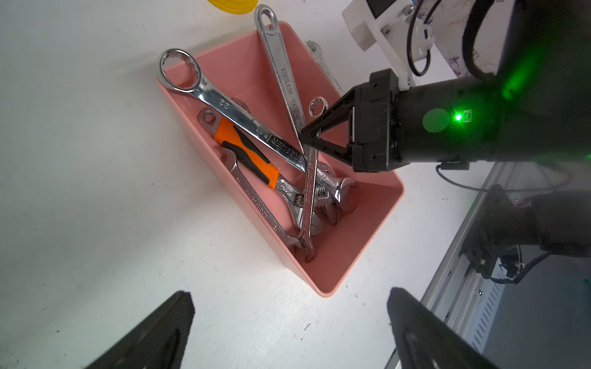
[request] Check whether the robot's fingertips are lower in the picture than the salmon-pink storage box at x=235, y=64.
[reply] Yes.
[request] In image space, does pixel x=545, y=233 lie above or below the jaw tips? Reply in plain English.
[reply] In the 2D image, pixel x=545, y=233 is above the jaw tips.
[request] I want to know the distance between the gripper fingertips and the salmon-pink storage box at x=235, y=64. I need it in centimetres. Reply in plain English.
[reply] Distance from the claw tips to the salmon-pink storage box at x=235, y=64 is estimated at 23.8 cm.
